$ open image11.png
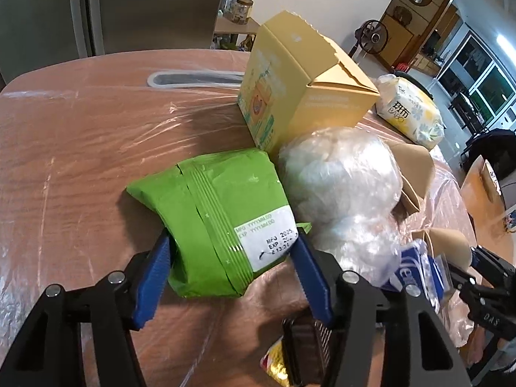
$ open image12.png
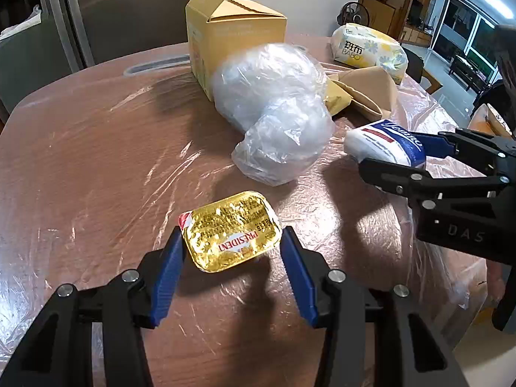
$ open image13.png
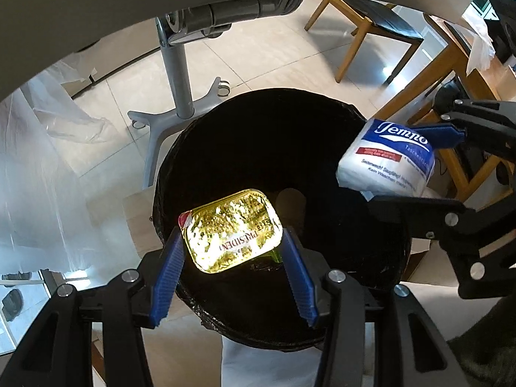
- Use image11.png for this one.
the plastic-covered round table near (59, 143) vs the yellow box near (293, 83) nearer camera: The yellow box.
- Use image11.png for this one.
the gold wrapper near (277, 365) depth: 9.9 cm.
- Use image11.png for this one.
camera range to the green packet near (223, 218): 11.0 cm.
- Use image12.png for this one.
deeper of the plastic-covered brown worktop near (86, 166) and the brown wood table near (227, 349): The plastic-covered brown worktop.
